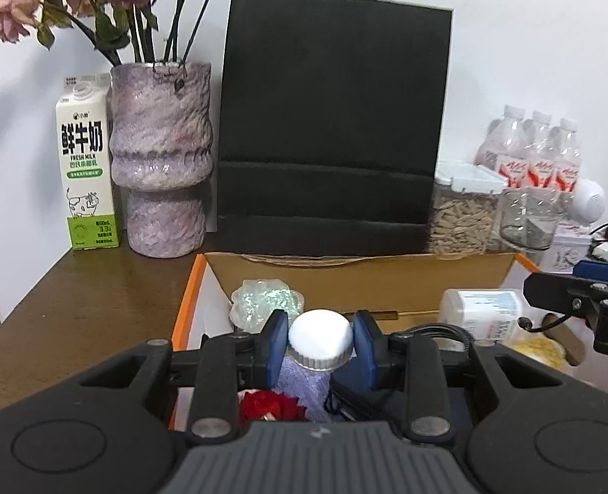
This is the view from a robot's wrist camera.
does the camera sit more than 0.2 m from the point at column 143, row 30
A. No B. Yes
B. Yes

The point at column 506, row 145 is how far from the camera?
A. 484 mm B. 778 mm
A. 484 mm

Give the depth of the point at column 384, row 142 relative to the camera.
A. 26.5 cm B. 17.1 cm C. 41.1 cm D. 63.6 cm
C. 41.1 cm

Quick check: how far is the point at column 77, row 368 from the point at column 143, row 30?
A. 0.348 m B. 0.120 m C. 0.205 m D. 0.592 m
A. 0.348 m

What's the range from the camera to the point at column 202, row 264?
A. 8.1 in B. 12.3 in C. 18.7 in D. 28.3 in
B. 12.3 in

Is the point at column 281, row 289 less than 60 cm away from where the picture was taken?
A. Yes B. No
A. Yes

